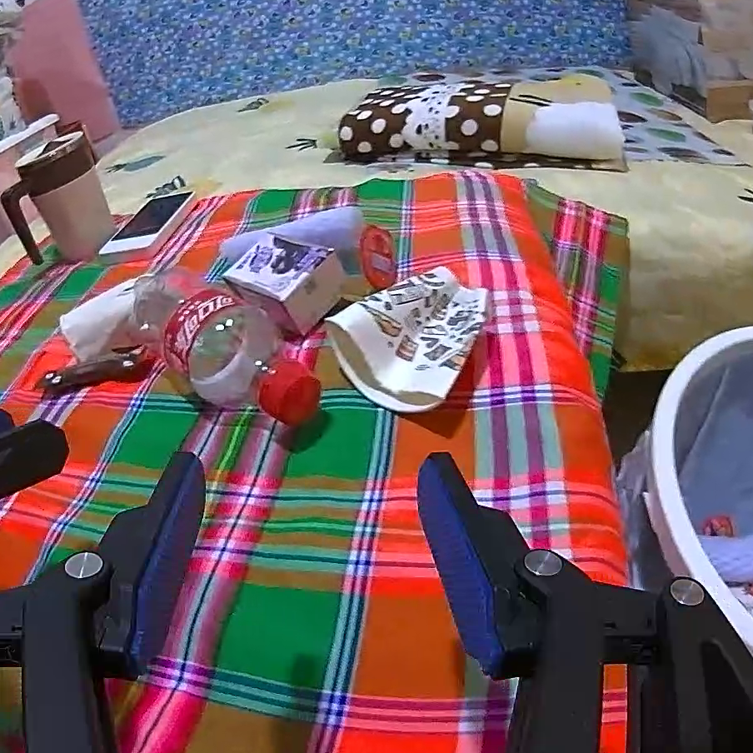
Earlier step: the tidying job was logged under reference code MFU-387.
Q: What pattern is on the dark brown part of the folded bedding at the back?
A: It has white polka dots.
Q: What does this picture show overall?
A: A black two-jawed gripper faces a plaid-covered surface holding a plastic bottle, a crushed paper cup, a small box, a phone and a mug, with a bed behind and a white bin to the right.
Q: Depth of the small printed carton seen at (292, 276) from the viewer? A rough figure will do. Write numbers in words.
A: three hundred twenty-five millimetres
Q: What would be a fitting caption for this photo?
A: A gripper over a colourful plaid blanket scattered with everyday items and litter.
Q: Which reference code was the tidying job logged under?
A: The tidying job was logged under MFU-387.
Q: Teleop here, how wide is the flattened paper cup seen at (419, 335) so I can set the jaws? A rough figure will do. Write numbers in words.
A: sixty-six millimetres
